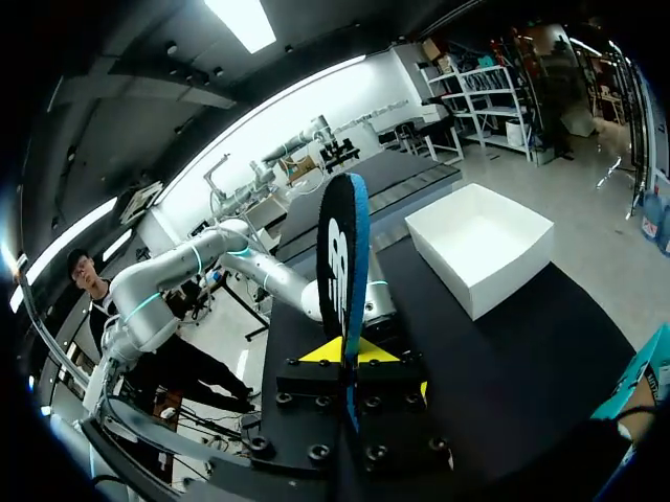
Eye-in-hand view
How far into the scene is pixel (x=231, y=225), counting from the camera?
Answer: 0.62 m.
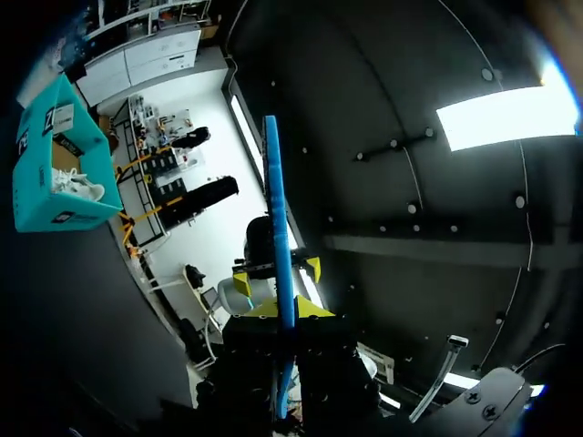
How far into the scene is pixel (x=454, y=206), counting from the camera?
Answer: 1.48 m.
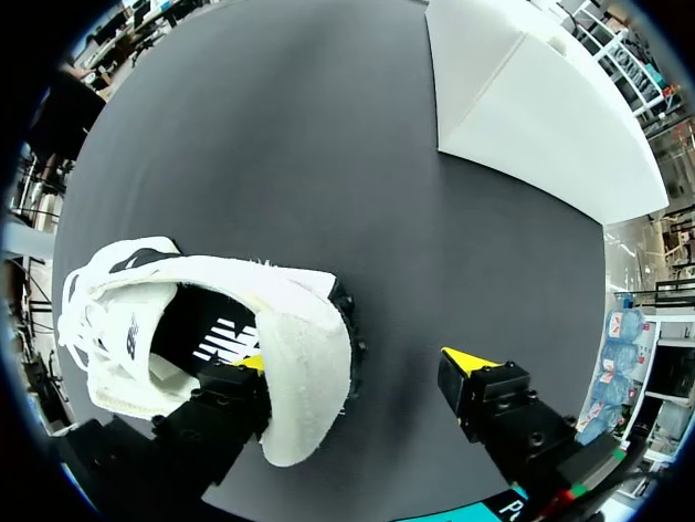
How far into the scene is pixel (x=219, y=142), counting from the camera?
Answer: 0.18 m.
